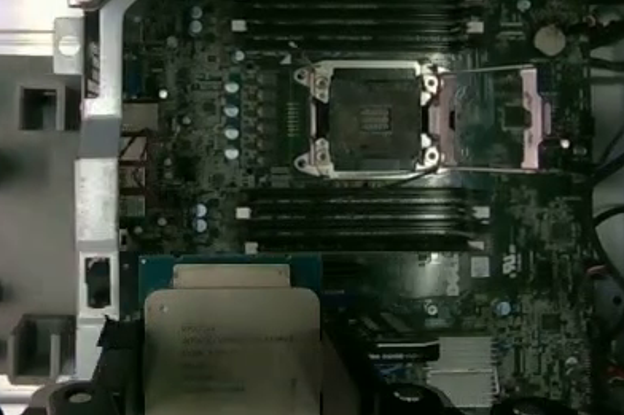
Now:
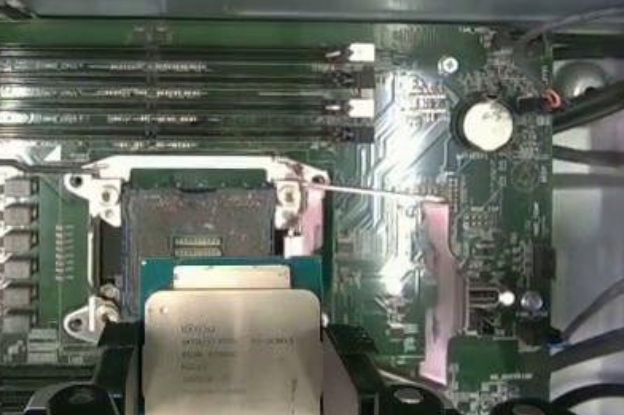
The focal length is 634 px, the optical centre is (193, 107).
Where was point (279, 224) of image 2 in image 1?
[423, 103]
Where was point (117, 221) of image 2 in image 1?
[325, 100]
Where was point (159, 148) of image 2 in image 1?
[351, 55]
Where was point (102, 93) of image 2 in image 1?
[316, 22]
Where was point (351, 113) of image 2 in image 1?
[468, 31]
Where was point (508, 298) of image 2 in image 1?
[565, 143]
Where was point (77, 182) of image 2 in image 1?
[301, 76]
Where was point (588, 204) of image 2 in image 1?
[613, 94]
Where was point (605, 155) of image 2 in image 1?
[623, 64]
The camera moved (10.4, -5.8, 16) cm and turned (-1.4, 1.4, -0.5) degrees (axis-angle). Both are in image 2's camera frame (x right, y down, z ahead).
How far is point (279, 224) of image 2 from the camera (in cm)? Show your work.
Same point in image 1: (423, 103)
Lens distortion: small
Corrected for the turn = (423, 103) rotated by (1.4, -1.4, 0.5) degrees = (406, 90)
Shift in y = 90 − 224 = -134 px
Pixels from centre = 90 − 107 = -17 px
Depth = (focal length × move down − pixels from centre × move ahead) ÷ shift = (634 × (-5.8) − (-17) × 16) ÷ (-134) = (-3677.2 − (-272)) ÷ (-134) = -3405.2 ÷ (-134) = 25.4 cm
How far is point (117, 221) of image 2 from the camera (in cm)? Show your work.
Same point in image 1: (325, 100)
Lens distortion: small
Corrected for the turn = (325, 100) rotated by (1.4, -1.4, 0.5) degrees = (309, 86)
Shift in x = 309 − 117 = 192 px
Pixels from centre = 309 − 193 = 116 px
Depth = (focal length × move right − pixels from centre × move ahead) ÷ shift = (634 × 10.4 − 116 × 16) ÷ 192 = (6593.6 − 1856) ÷ 192 = 4737.6 ÷ 192 = 24.7 cm
